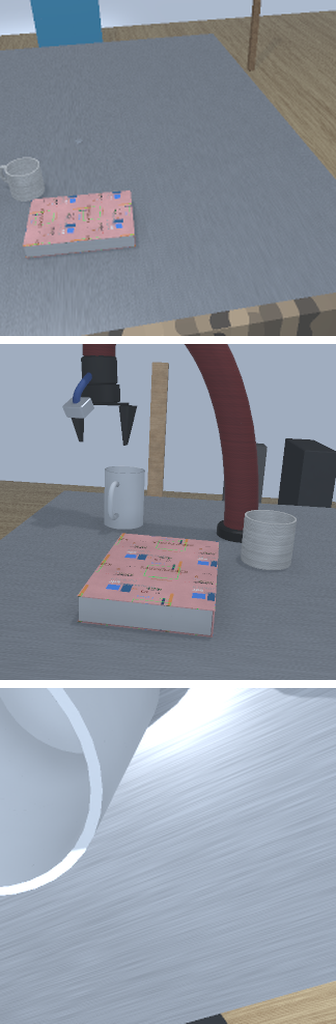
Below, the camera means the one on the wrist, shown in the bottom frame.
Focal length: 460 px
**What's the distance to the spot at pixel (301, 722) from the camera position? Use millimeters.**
The camera is 207 millimeters from the spot at pixel (301, 722).

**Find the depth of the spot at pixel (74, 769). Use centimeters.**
I'd estimate 20.9 centimeters.

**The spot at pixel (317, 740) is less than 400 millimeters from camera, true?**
Yes.

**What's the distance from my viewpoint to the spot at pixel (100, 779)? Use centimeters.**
Approximately 11.5 centimeters.

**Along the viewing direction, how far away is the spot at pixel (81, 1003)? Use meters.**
About 0.338 meters.

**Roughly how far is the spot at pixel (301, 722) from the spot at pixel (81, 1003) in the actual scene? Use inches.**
It's about 9.6 inches.

